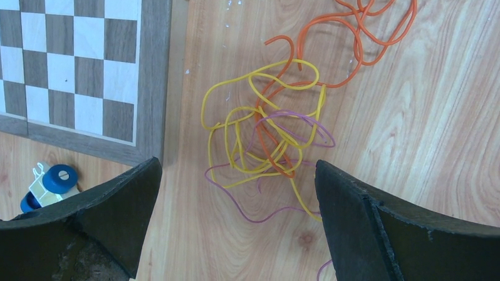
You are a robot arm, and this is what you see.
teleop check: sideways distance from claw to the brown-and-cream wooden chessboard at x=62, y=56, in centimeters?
Roughly 14 cm left.
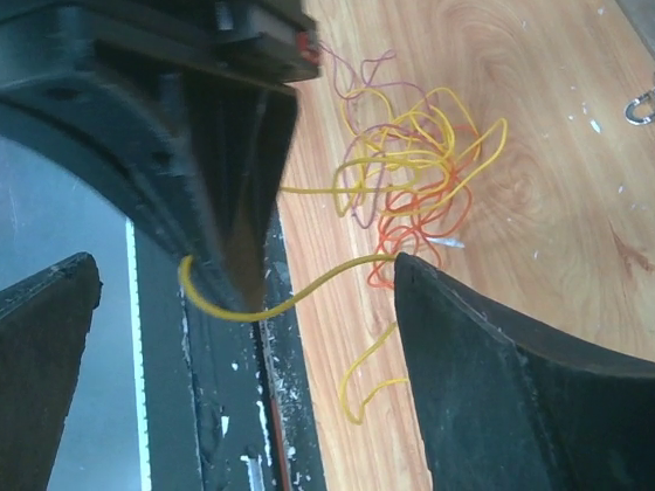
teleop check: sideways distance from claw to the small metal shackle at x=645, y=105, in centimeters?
Roughly 21 cm right.
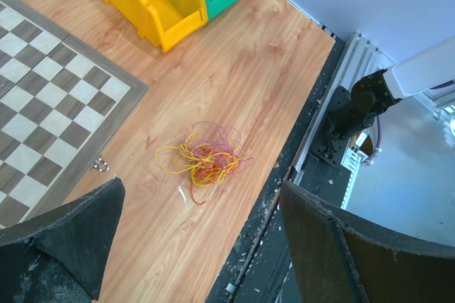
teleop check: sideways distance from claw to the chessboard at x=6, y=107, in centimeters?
Roughly 26 cm left.
